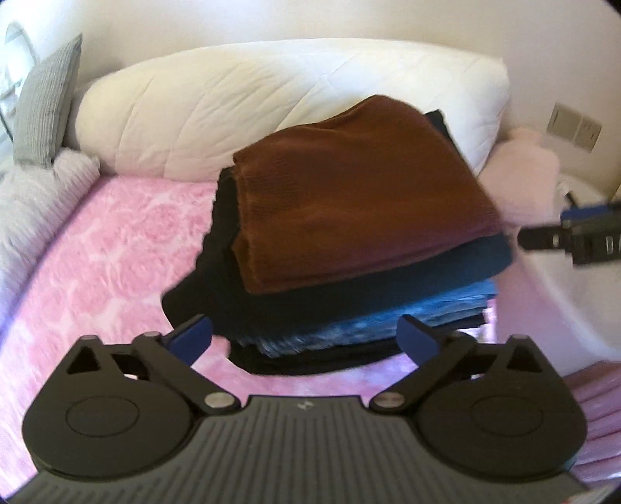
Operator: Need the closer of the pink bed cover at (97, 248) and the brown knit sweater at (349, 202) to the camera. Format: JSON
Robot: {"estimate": "brown knit sweater"}
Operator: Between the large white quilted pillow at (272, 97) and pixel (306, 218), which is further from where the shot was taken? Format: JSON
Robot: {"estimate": "large white quilted pillow at (272, 97)"}
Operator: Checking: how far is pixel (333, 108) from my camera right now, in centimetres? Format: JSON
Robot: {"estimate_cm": 41.5}
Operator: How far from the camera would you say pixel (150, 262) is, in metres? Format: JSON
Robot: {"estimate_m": 0.492}
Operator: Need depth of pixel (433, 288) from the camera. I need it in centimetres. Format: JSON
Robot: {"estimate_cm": 25.4}
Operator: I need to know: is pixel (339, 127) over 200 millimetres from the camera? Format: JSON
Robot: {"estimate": true}
